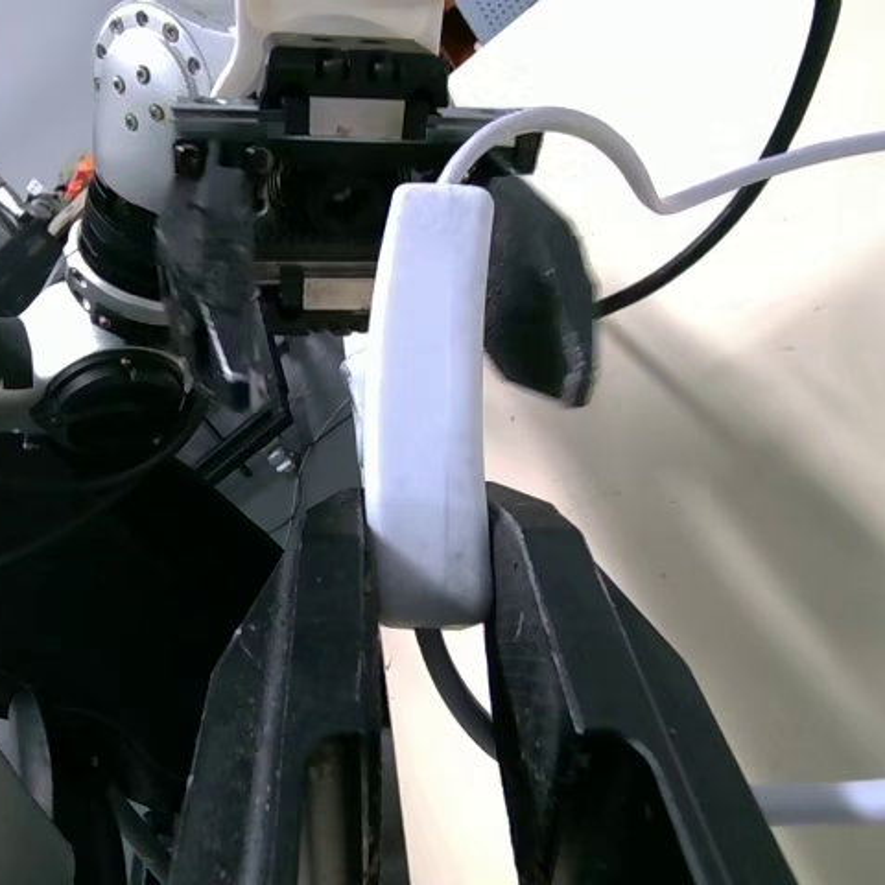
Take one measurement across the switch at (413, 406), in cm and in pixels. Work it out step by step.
Real size ≈ 1.5 cm
Edges: (358, 406), (482, 406)
Size in pixels = 482 - 358 = 124 px
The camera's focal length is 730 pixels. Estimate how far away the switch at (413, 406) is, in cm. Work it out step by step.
Depth = focal length * real size / size in pixels = 730 * 1.5 / 124 = 8.8 cm
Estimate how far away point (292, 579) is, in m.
0.071
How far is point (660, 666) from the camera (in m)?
0.063
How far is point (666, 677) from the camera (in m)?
0.063
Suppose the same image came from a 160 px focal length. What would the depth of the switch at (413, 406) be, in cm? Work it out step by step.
Depth = focal length * real size / size in pixels = 160 * 1.5 / 124 = 1.9 cm
